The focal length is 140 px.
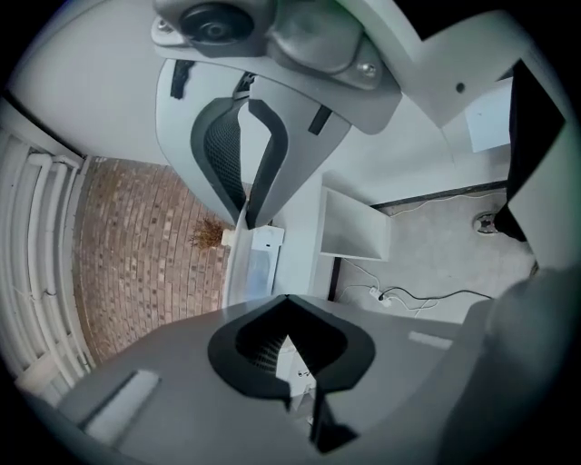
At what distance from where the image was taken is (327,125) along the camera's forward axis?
6.7 centimetres

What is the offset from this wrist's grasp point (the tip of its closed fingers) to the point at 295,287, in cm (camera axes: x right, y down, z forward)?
(1.6, 19.1, 46.2)

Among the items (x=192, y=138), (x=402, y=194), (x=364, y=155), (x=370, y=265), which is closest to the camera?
(x=192, y=138)

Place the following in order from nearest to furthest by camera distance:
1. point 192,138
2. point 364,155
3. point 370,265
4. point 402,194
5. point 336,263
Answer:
1. point 192,138
2. point 364,155
3. point 402,194
4. point 370,265
5. point 336,263

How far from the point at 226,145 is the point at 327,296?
1.368m

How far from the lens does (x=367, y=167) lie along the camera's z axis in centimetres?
58.2

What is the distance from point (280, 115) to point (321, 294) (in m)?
1.325

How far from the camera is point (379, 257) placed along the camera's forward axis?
0.842 metres

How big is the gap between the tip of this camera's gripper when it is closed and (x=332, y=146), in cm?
11.5

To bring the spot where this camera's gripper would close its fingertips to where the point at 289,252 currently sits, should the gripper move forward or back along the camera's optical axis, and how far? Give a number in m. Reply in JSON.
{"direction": "forward", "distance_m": 0.572}

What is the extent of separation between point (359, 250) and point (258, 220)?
0.943 m

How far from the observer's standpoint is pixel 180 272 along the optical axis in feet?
2.519

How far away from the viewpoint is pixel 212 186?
90 millimetres

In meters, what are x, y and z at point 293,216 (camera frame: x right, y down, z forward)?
(0.019, -0.078, 0.711)

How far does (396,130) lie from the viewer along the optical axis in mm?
344

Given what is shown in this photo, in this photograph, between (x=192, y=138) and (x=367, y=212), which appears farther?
(x=367, y=212)

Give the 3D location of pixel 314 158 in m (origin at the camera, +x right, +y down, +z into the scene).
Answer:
(0.016, -0.049, 0.085)

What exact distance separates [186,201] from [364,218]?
3.958ft

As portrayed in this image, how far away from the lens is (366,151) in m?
0.486

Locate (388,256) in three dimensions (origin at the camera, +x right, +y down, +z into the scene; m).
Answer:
(0.705, 0.178, 0.844)

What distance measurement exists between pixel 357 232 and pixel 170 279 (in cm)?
132.0

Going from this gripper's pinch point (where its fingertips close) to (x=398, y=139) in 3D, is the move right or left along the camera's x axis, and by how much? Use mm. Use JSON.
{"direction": "right", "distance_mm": 398}

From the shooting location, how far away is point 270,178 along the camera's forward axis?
3.69 inches

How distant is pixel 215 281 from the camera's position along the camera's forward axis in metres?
0.873

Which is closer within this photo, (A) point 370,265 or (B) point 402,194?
(B) point 402,194

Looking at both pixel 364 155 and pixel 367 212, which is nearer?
pixel 364 155

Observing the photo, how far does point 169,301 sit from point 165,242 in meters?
0.426
